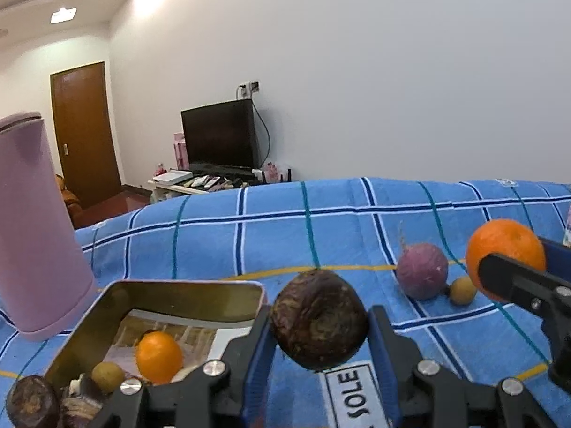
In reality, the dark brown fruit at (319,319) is 1.5 inches wide.
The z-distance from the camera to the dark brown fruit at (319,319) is 4.0 inches.
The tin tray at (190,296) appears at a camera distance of 8.4 inches.
